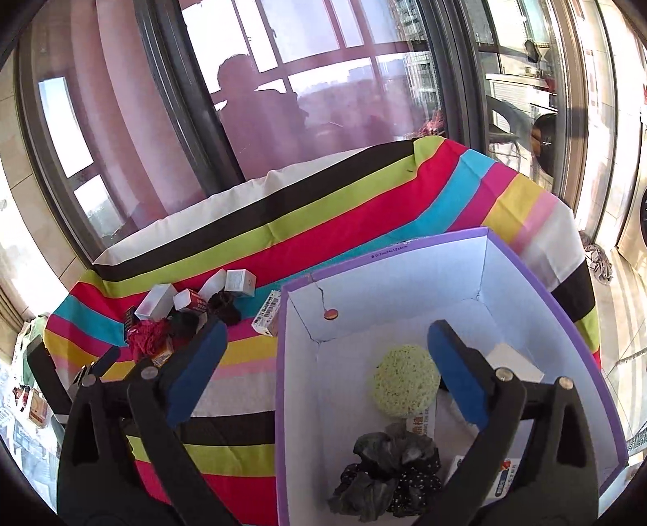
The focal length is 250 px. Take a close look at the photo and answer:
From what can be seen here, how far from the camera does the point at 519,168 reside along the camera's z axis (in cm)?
151.7

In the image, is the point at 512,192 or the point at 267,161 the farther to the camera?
the point at 267,161

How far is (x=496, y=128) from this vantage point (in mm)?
1531

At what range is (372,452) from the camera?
17.0cm

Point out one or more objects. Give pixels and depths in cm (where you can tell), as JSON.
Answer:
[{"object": "purple box", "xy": [410, 250], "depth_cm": 25.6}, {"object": "dark scrunchie", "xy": [385, 471]}, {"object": "round green sponge", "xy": [406, 381], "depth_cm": 21.9}, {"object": "washing machine", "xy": [639, 217]}]

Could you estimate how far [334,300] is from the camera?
286 millimetres

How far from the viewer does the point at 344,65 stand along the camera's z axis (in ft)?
1.35

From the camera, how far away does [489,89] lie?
4.746 ft

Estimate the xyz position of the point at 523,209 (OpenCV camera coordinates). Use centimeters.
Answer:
(21.6, -5.5, 20.3)

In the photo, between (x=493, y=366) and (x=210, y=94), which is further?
(x=210, y=94)

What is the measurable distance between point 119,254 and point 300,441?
60.3 cm

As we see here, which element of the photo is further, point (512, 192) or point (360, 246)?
point (360, 246)

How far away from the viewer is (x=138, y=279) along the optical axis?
477mm

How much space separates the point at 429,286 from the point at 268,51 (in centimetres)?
51.9

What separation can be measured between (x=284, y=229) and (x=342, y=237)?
10.4cm

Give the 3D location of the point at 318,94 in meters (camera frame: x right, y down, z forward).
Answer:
(-0.012, -0.361, 0.453)

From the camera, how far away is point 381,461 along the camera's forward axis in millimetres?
161

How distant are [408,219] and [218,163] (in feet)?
1.21
